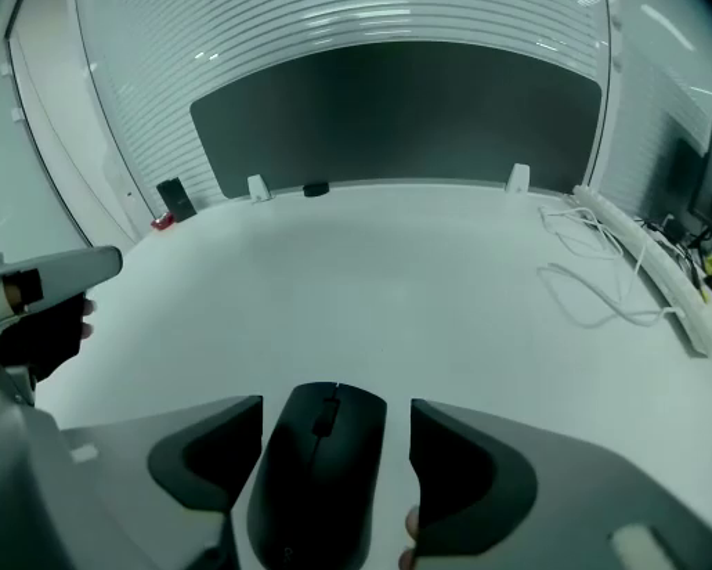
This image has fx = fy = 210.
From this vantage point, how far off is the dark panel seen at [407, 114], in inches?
11.6 inches.
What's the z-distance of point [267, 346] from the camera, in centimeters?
16.4 centimeters.
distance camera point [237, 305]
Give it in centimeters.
20.4 centimeters.
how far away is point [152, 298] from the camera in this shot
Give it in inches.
9.3 inches.
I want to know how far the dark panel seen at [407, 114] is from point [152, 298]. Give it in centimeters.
50.1 centimeters.
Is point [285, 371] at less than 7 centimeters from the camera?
No.
